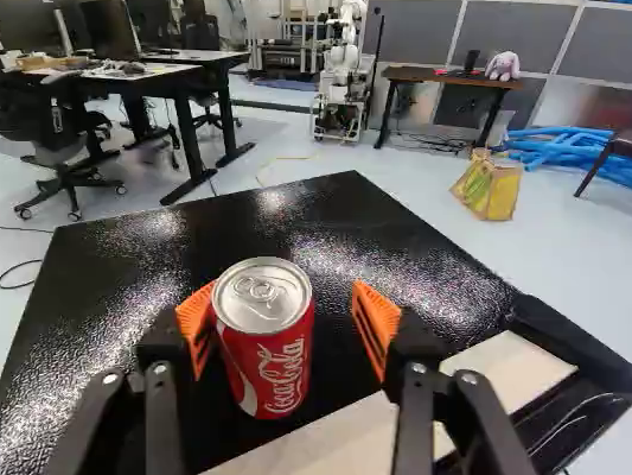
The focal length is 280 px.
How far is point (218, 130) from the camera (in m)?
3.135
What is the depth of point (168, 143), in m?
2.862
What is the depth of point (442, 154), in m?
2.708
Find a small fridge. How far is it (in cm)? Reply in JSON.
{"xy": [146, 289], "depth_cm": 29.8}
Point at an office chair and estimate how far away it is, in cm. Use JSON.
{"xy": [29, 109], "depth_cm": 143.0}
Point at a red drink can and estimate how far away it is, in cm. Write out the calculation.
Location: (266, 343)
Edges: (219, 341), (312, 334)
Apparent size = √((312 − 219)² + (341 − 334)²) = 93 px
True size ≈ 5.0 cm
Distance from the camera = focal length × true size ÷ apparent size = 280 × 5.0 ÷ 93 = 15.1 cm
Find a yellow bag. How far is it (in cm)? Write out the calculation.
Location: (487, 184)
Edges: (461, 175), (517, 199)
Apparent size = √((517 − 461)² + (199 − 175)²) = 61 px
True size ≈ 41.5 cm
Distance from the camera = focal length × true size ÷ apparent size = 280 × 41.5 ÷ 61 = 190.5 cm
